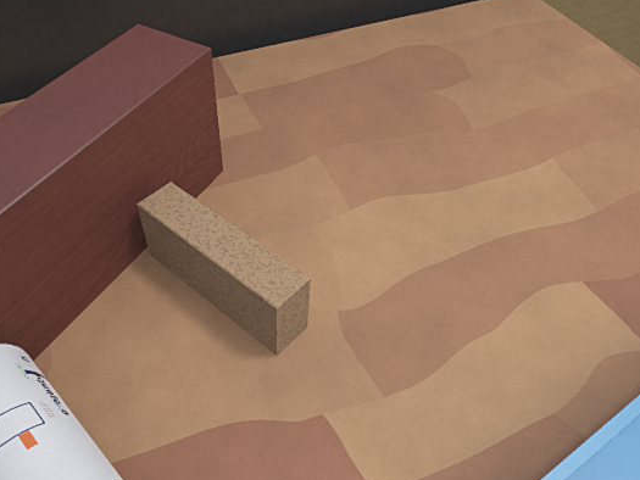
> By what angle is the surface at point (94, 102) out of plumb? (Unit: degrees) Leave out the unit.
90
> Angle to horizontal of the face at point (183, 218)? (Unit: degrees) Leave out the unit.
0
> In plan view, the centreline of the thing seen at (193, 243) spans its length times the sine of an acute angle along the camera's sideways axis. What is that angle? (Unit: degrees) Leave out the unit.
53
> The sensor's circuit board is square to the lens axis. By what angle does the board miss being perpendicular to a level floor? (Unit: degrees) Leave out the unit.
47
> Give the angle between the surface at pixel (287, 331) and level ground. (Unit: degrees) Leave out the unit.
90
